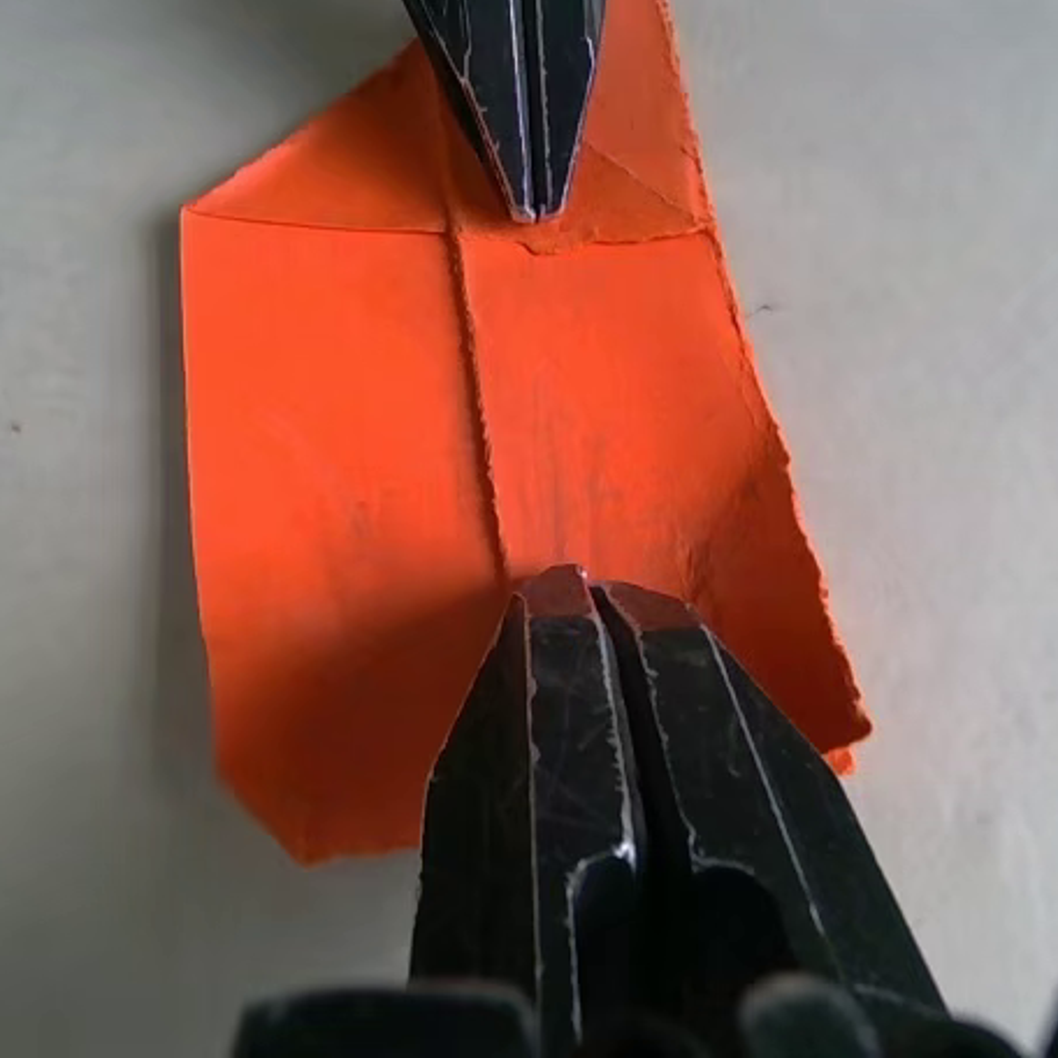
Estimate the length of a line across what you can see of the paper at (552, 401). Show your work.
Actual size ≈ 7.4 cm
Endpoints: (192, 503), (748, 347)
Size in the image = √((748 − 192)² + (503 − 347)²) = 577 px
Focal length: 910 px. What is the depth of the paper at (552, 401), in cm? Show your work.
Depth = focal length × actual size / size in the image = 910 × 7.4 / 577 = 11.7 cm
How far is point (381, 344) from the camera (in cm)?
11.8
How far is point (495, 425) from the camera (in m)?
0.115
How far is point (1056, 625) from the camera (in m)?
0.117
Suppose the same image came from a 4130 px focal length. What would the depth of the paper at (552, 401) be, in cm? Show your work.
Depth = focal length × actual size / size in the image = 4130 × 7.4 / 577 = 53.0 cm
